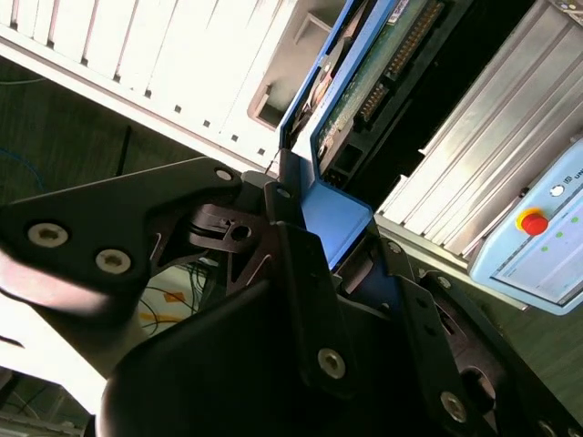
Question: For this photo, is pixel column 63, row 330 or pixel column 540, row 23 closer to the camera?
Answer: Pixel column 63, row 330, it seems.

Question: How much more depth does pixel column 546, row 41 have than pixel column 92, row 312 in centimetres?
Answer: Approximately 34.6 centimetres.

Question: Identify whichever of pixel column 507, row 422 and pixel column 538, row 251 lies farther from the camera.
Answer: Pixel column 538, row 251 is farther.

Question: i need the depth for pixel column 520, row 337
Report lengths in centimetres.
Answer: Pixel column 520, row 337 sits about 186.8 centimetres away.

Question: Length of the straight line joining pixel column 520, row 337 and pixel column 546, row 41 in centimetres?
Answer: Estimated: 190.9 centimetres.

